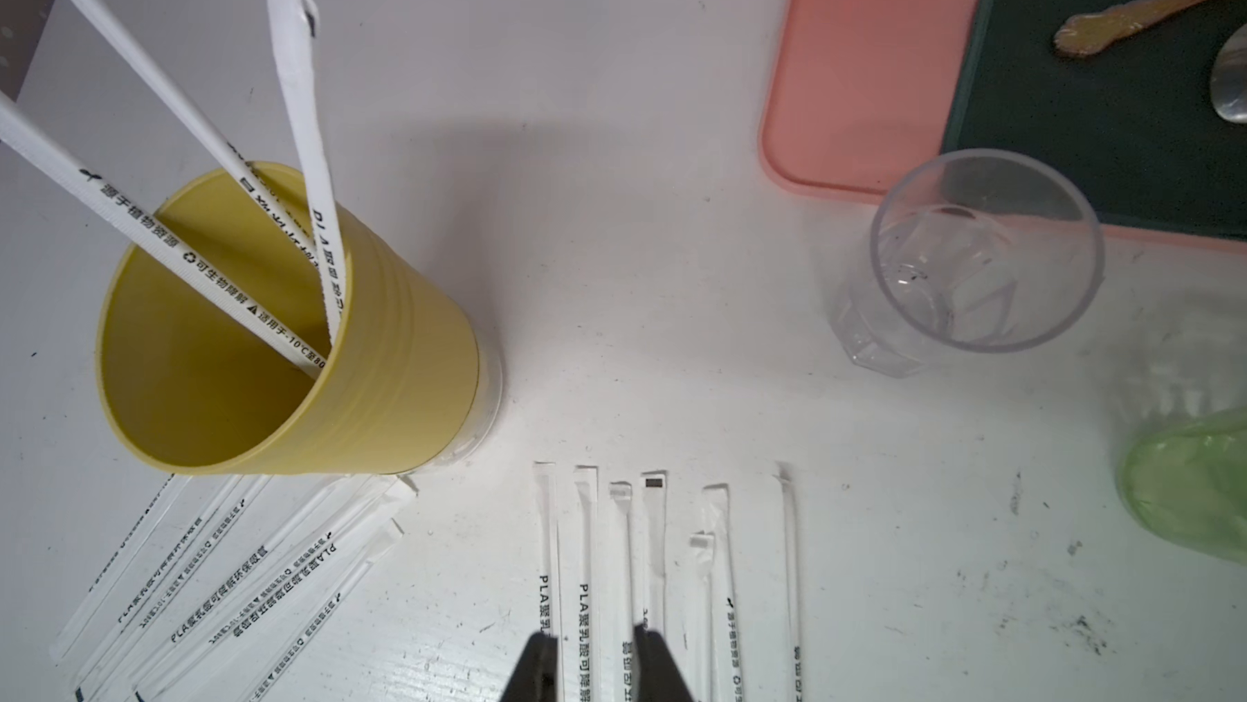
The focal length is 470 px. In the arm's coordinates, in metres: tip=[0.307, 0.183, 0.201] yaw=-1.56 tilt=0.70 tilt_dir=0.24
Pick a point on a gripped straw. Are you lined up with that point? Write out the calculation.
Gripped straw: pixel (137, 225)
Spot straight below the gripper: (649, 554)
Error right in the image ≈ -0.187 m
Error up in the image ≈ 0.124 m
Image right, in the arm's axes = (cos(yaw), sin(yaw)) = (cos(-1.56), sin(-1.56)) = (0.011, -1.000)
Image up, in the arm's axes = (-sin(yaw), cos(yaw)) = (1.000, 0.011)
Move = error right × image right + error up × image up = -0.187 × (0.011, -1.000) + 0.124 × (1.000, 0.011) = (0.122, 0.188) m
Target = tip + move = (0.307, 0.183) + (0.122, 0.188) = (0.429, 0.371) m
Distance to move = √(0.122² + 0.188²) = 0.224 m
Lined up (within 0.02 m)? 0.224 ≥ 0.02, so no
